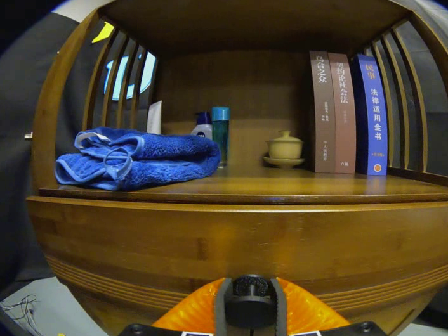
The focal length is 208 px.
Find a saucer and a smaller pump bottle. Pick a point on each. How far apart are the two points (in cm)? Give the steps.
Saucer: at (283, 163), depth ≈ 39.2 cm
Smaller pump bottle: at (202, 128), depth ≈ 41.1 cm
Difference in the image plane ≈ 19.0 cm
Depth difference = 41.1 - 39.2 = 1.9 cm
Distance = √(difference in the image plane² + depth difference²) = √(19.0² + 1.9²) = 19.1 cm
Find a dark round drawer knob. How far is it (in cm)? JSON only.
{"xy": [250, 301], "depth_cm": 10.5}
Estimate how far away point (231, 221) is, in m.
0.131
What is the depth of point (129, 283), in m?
0.141
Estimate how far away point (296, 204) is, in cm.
14.5
